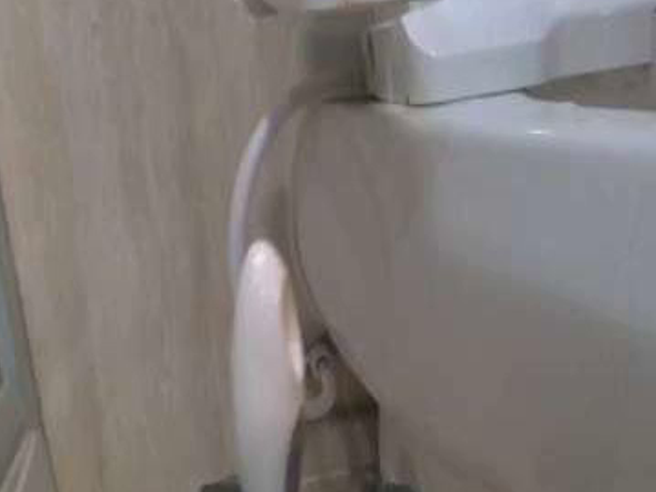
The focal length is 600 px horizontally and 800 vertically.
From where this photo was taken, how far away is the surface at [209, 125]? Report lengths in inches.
Approximately 27.7 inches.
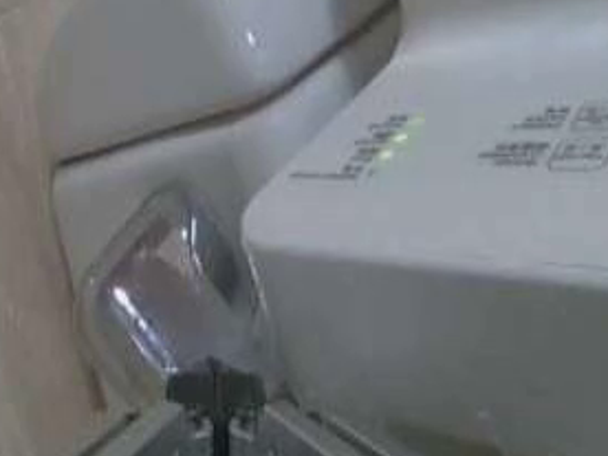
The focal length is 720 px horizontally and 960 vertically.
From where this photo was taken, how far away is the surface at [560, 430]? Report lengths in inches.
Approximately 5.7 inches.
